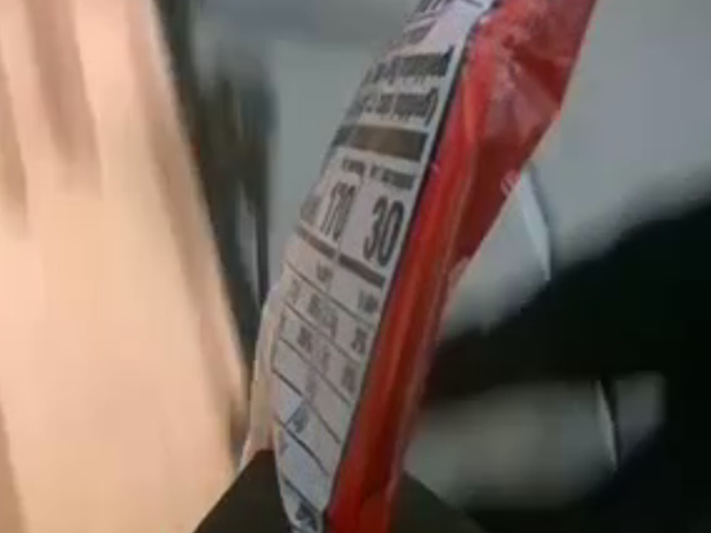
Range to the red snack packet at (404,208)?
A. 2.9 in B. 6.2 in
A
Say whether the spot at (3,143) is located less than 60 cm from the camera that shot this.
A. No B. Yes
B
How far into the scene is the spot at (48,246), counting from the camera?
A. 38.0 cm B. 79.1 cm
A
